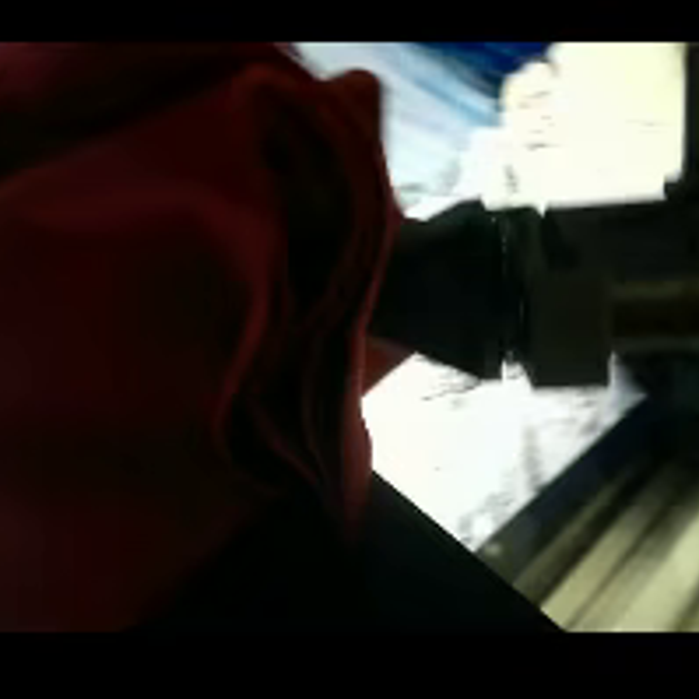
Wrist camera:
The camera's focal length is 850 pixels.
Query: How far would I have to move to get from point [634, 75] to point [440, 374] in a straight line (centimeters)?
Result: 46.7 cm
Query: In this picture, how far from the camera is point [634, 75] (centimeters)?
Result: 85.8 cm
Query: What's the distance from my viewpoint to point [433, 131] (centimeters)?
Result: 62.7 cm
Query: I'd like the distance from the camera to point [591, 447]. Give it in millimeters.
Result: 666 mm
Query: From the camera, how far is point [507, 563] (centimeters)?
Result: 57.1 cm
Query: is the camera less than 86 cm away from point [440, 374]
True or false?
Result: true
